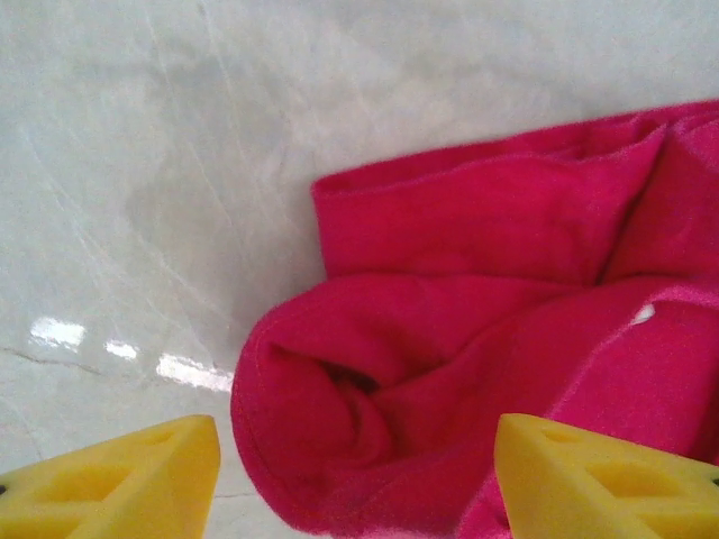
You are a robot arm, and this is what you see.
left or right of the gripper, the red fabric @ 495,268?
That's right.
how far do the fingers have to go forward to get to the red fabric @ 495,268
About 6.3 centimeters.
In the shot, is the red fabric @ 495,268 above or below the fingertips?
The red fabric @ 495,268 appears above the fingertips in the shot.
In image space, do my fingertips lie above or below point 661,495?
In the picture, the fingertips are above point 661,495.
